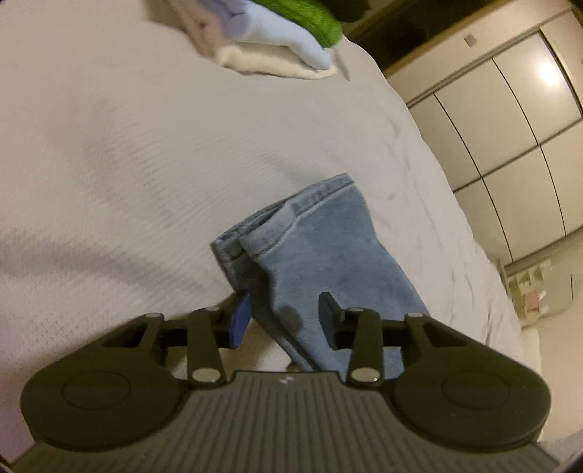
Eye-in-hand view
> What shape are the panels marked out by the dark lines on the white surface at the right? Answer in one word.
Rectangular
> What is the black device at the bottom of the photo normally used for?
It is a gripper, used for grasping and picking up objects.
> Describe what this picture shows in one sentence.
A black gripper is over a blue-grey folded cloth lying on a pale surface, with more folded cloths at the top and a white panel with dark grid lines on the right.
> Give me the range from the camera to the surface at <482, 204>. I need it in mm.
About 2225 millimetres.
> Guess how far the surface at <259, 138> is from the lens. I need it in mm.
About 231 millimetres.
